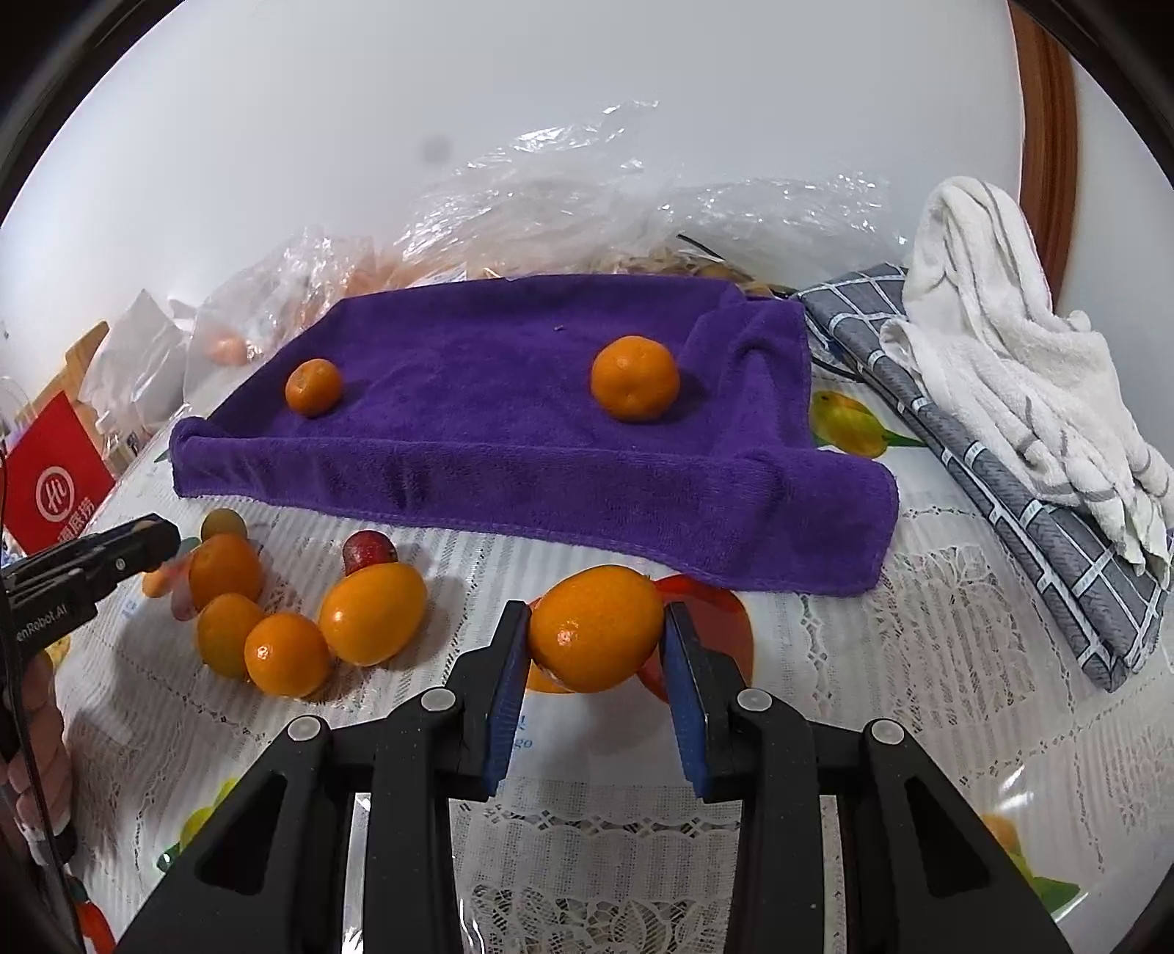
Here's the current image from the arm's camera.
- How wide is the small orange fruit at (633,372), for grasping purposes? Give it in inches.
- The small orange fruit at (633,372): about 1.6 inches.
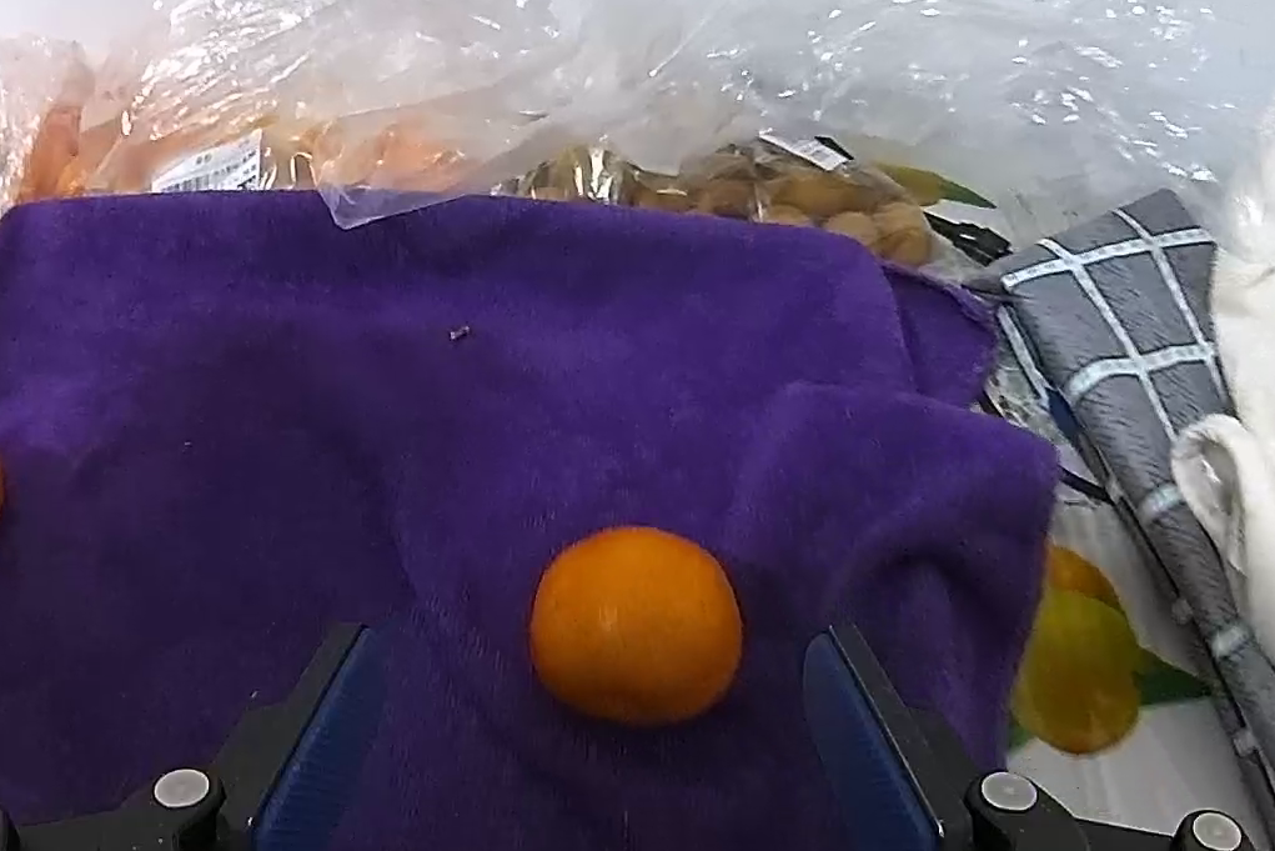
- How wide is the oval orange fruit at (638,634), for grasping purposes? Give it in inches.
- The oval orange fruit at (638,634): about 1.6 inches.
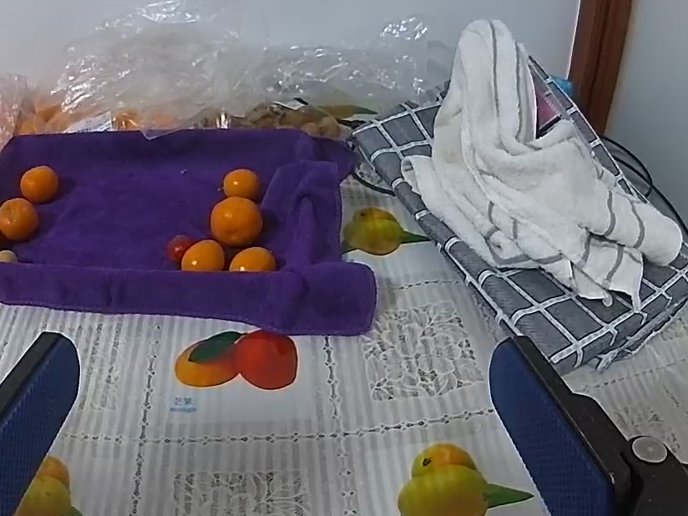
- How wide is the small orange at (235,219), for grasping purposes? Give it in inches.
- The small orange at (235,219): about 1.7 inches.
